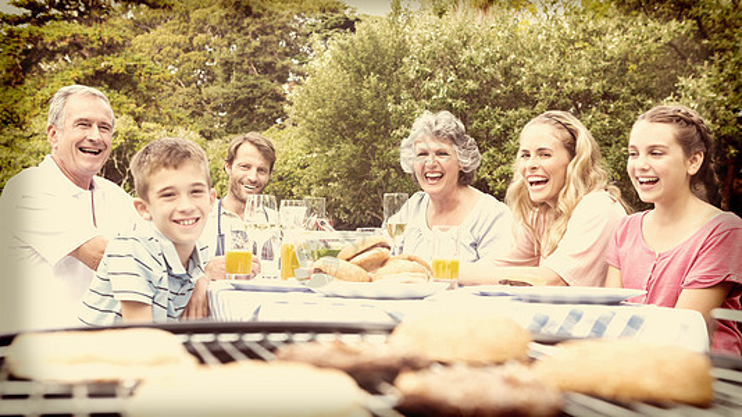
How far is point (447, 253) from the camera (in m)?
2.457
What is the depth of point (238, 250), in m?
2.811
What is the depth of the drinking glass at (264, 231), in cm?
303.9
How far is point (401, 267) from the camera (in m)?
2.309
